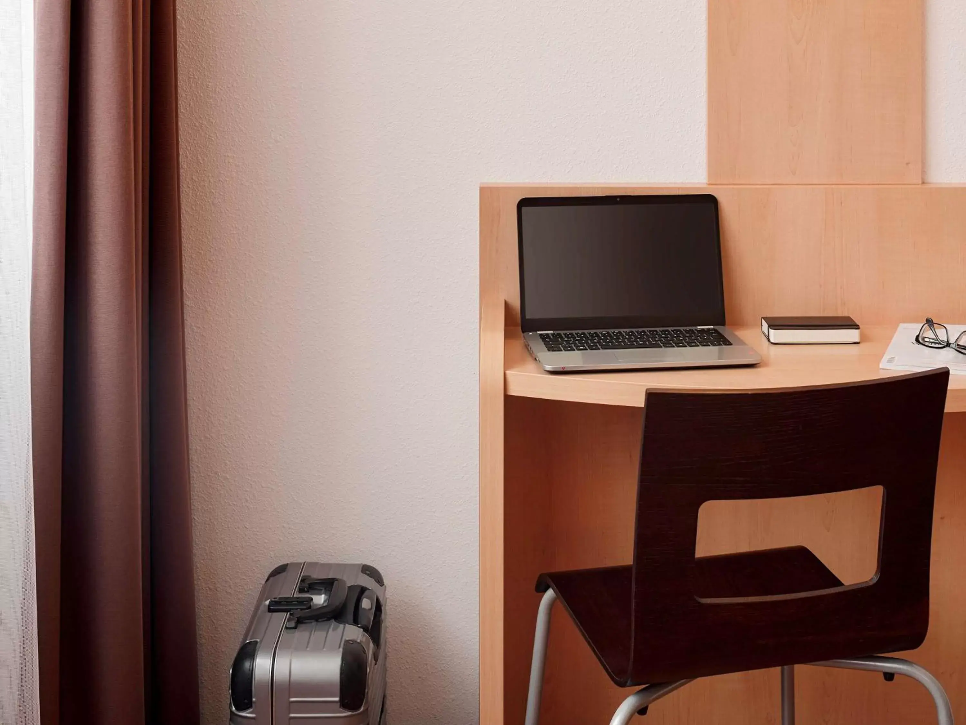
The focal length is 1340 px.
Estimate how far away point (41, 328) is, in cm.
179.7
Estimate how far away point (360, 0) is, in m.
2.168
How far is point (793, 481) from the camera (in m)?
1.592
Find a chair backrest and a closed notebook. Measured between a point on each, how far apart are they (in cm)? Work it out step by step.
Chair backrest: pixel (780, 470), depth ≈ 158.7 cm
Closed notebook: pixel (809, 330), depth ≈ 203.3 cm
Gap across the image ≈ 22.9 cm
Depth gap = 203.3 − 158.7 = 44.6 cm
Straight-line distance = √(gap across the image² + depth gap²) = √(22.9² + 44.6²) = 50.1 cm
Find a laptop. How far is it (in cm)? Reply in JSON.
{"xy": [625, 283], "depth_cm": 210.8}
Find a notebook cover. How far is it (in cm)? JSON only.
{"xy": [810, 323], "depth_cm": 205.6}
